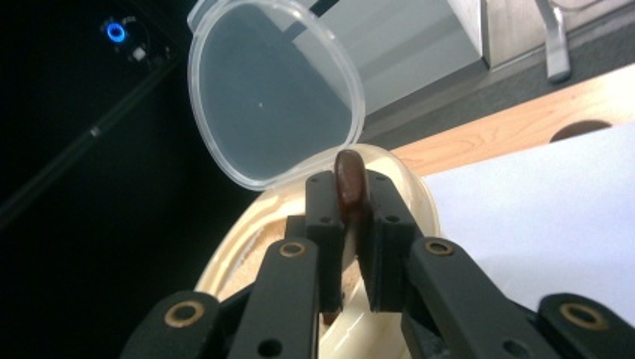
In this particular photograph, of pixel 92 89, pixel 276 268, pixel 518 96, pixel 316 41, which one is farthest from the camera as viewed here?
pixel 518 96

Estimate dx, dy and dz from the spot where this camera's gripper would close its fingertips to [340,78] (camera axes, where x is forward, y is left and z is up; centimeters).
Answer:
(7.3, -0.5, 6.4)

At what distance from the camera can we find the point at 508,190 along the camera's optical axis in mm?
299

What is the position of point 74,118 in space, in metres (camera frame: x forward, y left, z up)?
(1.063, 0.799, 0.198)

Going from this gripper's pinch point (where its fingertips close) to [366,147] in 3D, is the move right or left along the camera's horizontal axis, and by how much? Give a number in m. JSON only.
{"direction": "right", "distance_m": 0.024}

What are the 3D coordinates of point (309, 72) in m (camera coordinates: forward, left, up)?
(0.198, 0.005, 0.065)

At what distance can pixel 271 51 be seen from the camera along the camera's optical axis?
20.9 cm

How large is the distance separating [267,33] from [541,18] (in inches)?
80.27

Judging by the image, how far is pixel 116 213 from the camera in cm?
107.2

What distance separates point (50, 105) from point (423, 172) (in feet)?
3.846

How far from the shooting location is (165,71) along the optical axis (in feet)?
4.273

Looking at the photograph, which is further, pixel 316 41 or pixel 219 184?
pixel 219 184

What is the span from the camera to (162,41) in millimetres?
1321

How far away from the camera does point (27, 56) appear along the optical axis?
3.341 feet

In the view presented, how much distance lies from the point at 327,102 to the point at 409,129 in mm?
1730

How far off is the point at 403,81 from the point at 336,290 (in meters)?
1.907

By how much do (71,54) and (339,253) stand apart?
55.19 inches

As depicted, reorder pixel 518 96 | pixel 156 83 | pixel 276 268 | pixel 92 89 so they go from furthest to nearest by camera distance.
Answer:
pixel 518 96, pixel 156 83, pixel 92 89, pixel 276 268

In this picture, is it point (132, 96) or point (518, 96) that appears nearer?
point (132, 96)

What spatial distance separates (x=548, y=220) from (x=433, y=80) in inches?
66.80

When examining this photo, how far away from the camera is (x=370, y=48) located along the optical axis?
1.722 meters

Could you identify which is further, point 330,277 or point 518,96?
point 518,96

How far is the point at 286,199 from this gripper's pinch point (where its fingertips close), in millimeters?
150

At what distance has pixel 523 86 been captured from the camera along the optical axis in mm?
1450

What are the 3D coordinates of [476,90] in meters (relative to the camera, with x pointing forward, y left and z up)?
(1.652, -0.816, 0.452)

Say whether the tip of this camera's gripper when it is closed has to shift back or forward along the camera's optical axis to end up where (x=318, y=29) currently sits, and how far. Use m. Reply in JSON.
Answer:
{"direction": "forward", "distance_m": 0.067}

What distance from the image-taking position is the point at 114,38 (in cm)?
121.7
